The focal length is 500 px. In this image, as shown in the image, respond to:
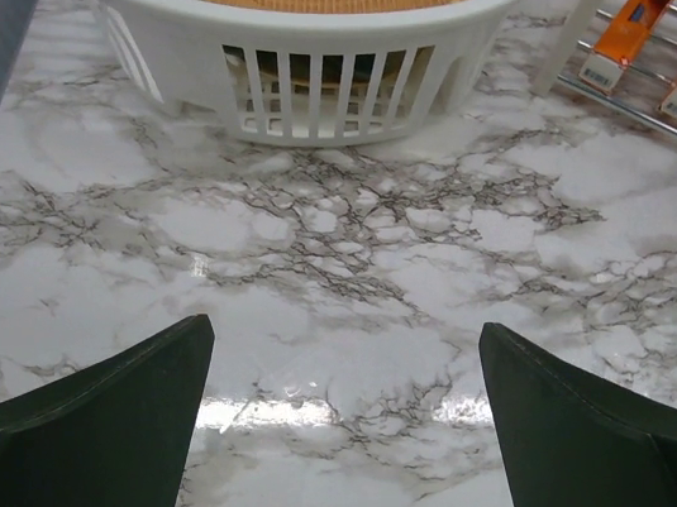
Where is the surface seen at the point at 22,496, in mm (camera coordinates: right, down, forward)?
(-45, 34, 70)

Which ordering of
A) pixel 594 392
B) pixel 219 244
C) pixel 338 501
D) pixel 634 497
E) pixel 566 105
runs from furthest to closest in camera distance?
pixel 566 105, pixel 219 244, pixel 338 501, pixel 594 392, pixel 634 497

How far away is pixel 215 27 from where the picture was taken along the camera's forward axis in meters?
0.303

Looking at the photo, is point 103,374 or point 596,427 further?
point 103,374

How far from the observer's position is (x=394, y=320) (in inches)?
15.36

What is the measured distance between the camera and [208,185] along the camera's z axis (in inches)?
17.08

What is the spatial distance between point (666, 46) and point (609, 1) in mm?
81

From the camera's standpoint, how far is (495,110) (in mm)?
488

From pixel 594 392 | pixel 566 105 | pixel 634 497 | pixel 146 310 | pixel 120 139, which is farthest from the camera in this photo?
pixel 566 105

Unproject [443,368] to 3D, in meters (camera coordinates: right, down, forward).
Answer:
(0.081, 0.089, 0.376)

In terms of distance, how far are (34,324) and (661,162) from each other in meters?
0.571

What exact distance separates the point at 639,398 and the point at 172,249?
0.375 metres

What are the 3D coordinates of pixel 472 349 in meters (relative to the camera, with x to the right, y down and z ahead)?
(0.106, 0.076, 0.383)

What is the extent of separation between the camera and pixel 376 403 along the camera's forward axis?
1.188 feet

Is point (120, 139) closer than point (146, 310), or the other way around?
point (146, 310)

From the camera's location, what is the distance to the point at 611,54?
441 millimetres

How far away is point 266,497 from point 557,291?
28.0cm

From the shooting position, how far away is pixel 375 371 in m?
0.372

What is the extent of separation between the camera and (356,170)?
449 mm

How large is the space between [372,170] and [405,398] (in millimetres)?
203

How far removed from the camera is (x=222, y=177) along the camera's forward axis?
438 millimetres

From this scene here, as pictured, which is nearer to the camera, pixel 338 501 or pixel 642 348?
pixel 338 501

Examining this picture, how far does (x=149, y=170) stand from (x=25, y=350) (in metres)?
0.173
